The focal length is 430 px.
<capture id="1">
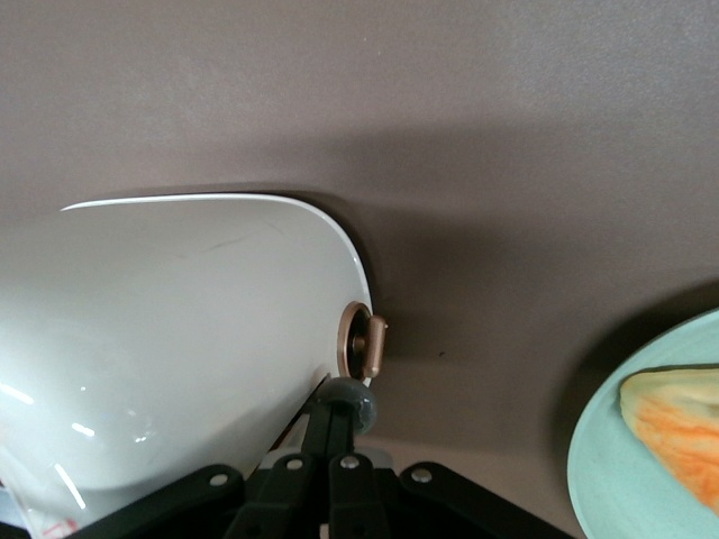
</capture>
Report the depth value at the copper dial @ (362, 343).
About 7.8 inches.

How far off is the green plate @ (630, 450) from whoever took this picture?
Somewhere near 8.6 inches.

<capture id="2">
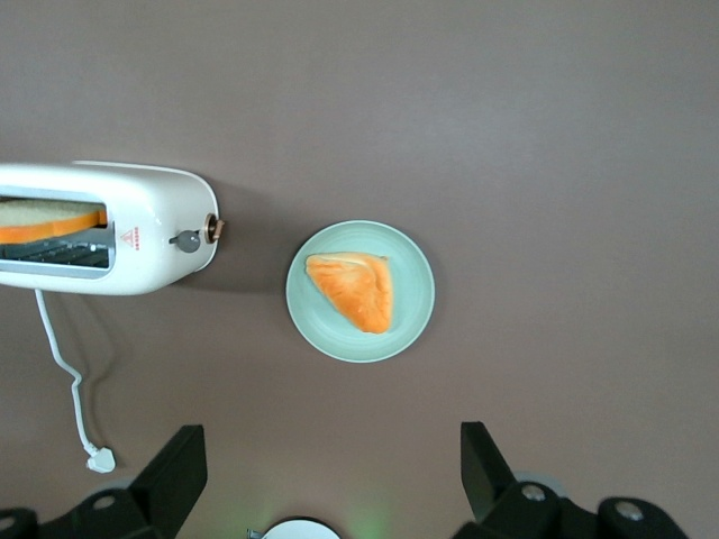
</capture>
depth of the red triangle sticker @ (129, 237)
Its depth is about 17.0 inches.

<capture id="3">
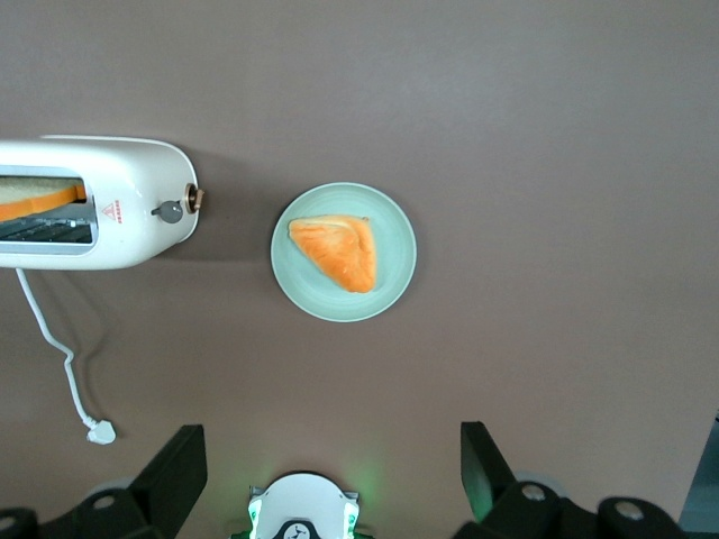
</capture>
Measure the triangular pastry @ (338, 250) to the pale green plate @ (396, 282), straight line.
Roughly 4.0 inches in a straight line.

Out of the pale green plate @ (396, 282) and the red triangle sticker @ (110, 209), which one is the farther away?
The pale green plate is the farther one.

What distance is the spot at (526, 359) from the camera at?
26.5 inches or so.

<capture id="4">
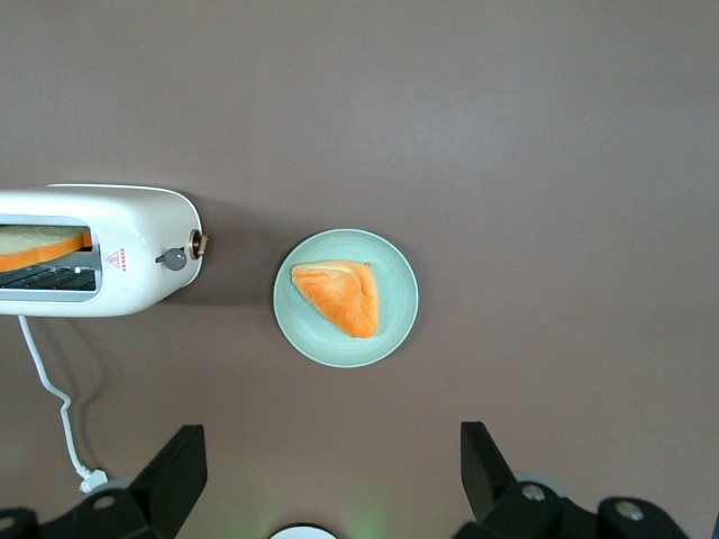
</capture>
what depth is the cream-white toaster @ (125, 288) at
The camera is 17.4 inches from the cream-white toaster @ (125, 288).

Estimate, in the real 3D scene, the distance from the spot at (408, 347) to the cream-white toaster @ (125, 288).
I'd say 14.8 inches.

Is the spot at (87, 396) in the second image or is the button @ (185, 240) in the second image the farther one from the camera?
The spot at (87, 396) in the second image sits farther back.

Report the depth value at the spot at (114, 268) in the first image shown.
About 5.2 inches from the camera.

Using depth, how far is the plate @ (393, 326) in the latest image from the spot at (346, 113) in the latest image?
Just about 11.6 inches.

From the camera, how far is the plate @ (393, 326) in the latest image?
Roughly 24.1 inches from the viewpoint.

